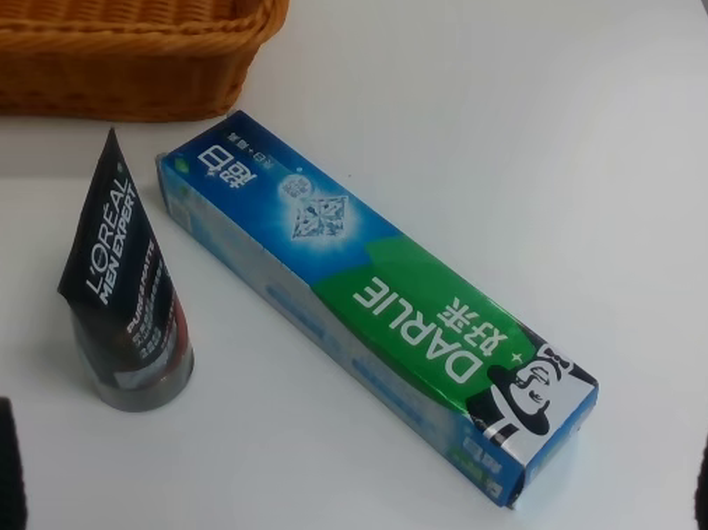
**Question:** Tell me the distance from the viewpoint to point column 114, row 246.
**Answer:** It's 32.6 cm away.

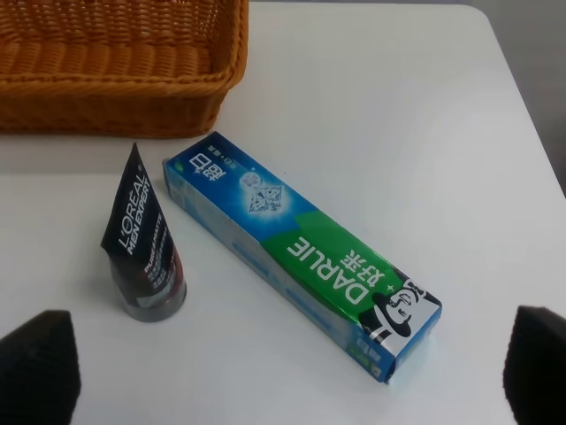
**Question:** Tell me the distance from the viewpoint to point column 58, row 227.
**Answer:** It's 45.2 cm away.

